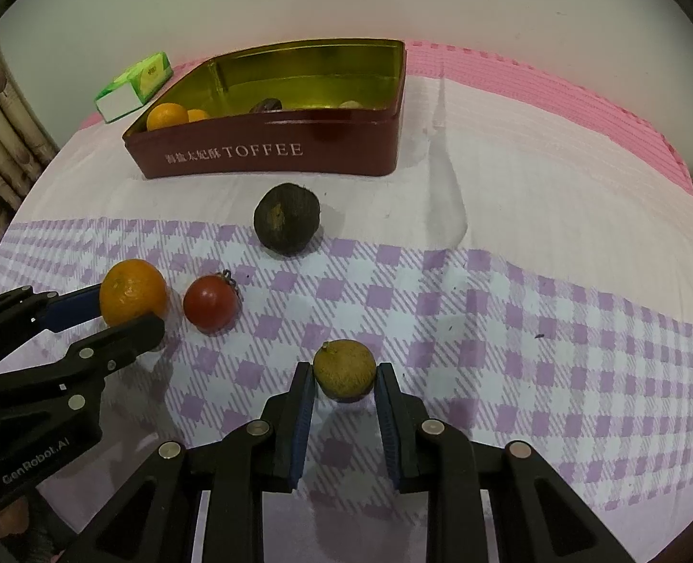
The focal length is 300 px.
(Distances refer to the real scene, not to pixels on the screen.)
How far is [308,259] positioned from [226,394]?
8.6 cm

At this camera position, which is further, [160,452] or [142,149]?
[142,149]

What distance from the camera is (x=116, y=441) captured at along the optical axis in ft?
0.382

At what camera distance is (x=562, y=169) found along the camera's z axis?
0.641 ft

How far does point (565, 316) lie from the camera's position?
137 millimetres

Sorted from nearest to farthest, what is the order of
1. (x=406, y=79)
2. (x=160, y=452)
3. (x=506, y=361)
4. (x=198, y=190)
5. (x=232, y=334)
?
(x=160, y=452)
(x=506, y=361)
(x=232, y=334)
(x=198, y=190)
(x=406, y=79)

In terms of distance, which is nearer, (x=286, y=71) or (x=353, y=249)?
(x=353, y=249)

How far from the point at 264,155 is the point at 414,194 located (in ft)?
0.350

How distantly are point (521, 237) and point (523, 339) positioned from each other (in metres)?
0.070

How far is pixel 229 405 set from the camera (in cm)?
12.8

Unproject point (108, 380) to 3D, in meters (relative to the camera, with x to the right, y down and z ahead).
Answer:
(-0.152, 0.061, 0.134)

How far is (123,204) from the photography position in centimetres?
21.0

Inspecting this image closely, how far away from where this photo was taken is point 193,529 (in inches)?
1.90

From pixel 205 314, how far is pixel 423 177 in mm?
160

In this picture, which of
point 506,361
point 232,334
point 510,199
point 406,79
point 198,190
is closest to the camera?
point 506,361

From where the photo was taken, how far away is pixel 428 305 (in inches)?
5.73

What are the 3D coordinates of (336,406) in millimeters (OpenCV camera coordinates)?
(-4, 57, 126)

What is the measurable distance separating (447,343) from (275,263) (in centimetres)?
10.2

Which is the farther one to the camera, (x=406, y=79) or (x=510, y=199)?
(x=406, y=79)

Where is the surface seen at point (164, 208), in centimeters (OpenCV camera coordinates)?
(-14.3, -6.0, 19.7)

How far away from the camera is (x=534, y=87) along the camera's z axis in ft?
0.895

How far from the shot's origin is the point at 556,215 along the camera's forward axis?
17.2 cm
